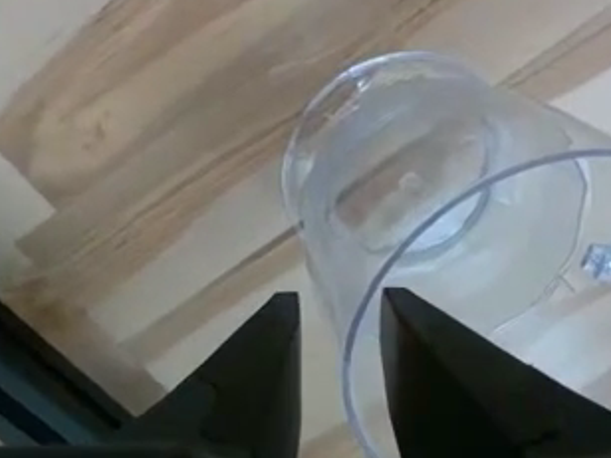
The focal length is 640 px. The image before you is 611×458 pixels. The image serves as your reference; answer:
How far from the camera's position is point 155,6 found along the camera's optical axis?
15.5 centimetres

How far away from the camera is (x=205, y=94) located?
0.551ft

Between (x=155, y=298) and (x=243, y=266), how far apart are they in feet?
0.092

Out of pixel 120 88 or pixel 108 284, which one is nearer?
pixel 120 88

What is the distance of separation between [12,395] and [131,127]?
3.29 inches

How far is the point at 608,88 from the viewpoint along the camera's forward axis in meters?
0.190

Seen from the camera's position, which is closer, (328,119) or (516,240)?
(328,119)

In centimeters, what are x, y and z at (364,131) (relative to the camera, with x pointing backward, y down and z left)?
(-17.9, -2.7, -1.6)

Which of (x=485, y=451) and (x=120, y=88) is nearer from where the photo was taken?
(x=485, y=451)

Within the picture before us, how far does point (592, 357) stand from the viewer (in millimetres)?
239

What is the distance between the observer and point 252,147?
17.7 centimetres

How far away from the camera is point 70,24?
15.3 cm

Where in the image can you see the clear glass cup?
[471, 221]

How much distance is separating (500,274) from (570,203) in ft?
0.101

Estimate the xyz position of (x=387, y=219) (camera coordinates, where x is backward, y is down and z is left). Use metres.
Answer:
(-0.192, -0.003, -0.024)

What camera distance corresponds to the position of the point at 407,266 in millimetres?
201

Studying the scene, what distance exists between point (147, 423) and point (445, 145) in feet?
0.462

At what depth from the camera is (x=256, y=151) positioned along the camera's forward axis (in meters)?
0.178
